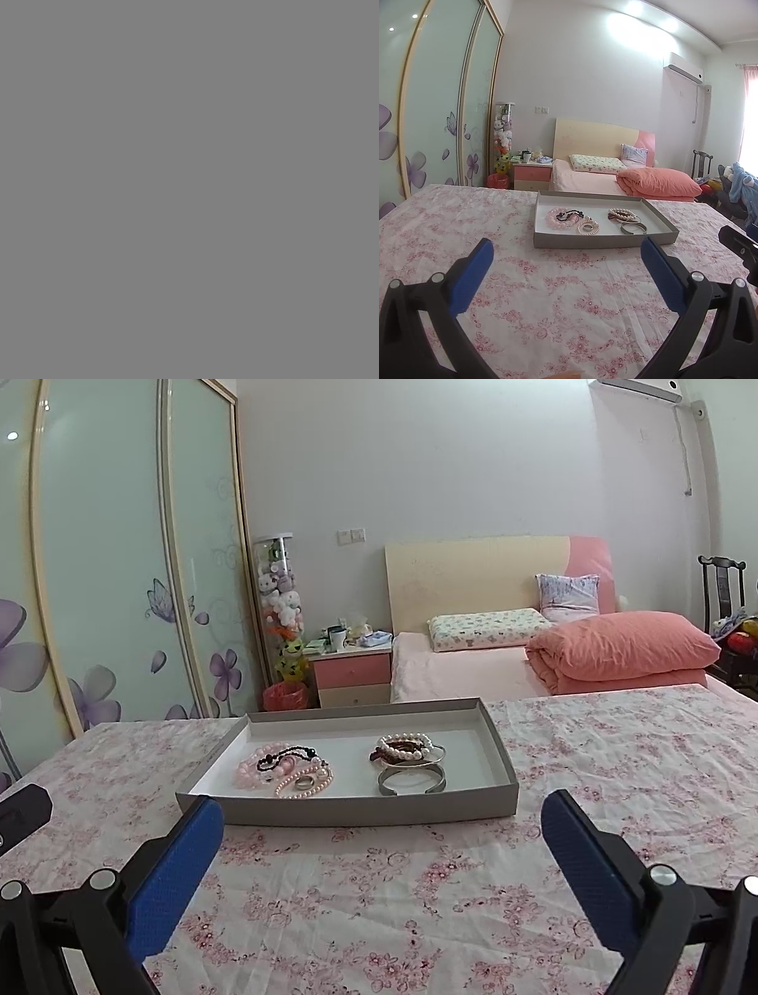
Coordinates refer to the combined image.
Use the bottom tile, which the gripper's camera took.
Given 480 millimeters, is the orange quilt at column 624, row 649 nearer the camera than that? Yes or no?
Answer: No
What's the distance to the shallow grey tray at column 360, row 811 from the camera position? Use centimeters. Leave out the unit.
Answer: 31.2
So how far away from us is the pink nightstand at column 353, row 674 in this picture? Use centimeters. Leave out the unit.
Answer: 213.8
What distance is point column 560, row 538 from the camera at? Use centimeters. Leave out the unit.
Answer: 209.0
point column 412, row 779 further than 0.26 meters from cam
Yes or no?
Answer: Yes
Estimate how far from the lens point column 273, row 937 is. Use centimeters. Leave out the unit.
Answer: 21.3
